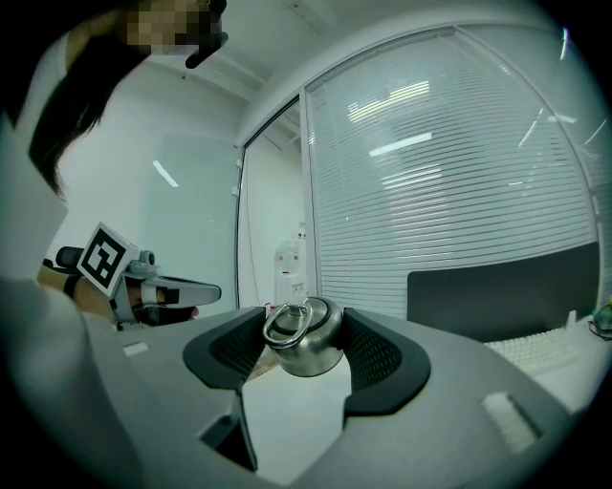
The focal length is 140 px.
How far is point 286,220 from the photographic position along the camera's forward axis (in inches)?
88.62

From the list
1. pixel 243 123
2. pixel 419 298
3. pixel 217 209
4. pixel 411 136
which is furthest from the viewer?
pixel 243 123

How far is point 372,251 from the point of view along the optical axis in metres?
0.512

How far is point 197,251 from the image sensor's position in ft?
3.546

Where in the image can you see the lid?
(310, 313)

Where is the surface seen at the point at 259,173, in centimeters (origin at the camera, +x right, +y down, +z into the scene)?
(-66.5, -93.6, 193.5)

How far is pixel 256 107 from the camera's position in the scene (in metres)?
1.305

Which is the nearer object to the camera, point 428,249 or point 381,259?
point 428,249

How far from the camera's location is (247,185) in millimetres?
1750

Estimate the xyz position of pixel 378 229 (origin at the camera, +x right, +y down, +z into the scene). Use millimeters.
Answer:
(270, -31, 503)

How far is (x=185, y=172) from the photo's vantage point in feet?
3.416

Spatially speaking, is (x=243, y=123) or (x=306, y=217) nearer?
(x=306, y=217)

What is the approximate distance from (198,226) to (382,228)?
1374mm

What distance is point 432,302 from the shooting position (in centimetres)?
32.6

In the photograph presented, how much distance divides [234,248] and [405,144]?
146.4 centimetres

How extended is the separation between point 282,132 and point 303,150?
84.41 inches

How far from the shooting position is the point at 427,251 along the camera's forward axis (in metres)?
0.386

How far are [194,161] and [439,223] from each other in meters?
1.804
